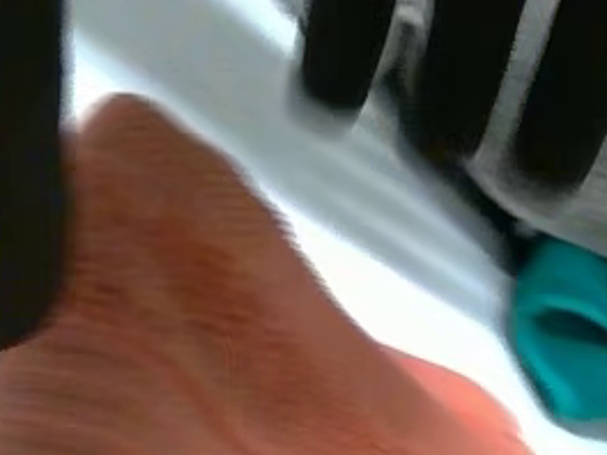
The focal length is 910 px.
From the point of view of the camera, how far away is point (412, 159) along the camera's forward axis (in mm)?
375

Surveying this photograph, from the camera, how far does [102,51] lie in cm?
27.3

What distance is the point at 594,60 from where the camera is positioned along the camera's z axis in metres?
0.144

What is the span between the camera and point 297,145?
0.314 metres

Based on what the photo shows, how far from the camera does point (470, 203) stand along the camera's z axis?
0.390 meters

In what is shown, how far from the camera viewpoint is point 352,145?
0.344 meters

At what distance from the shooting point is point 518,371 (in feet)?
1.070

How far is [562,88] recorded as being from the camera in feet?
0.482
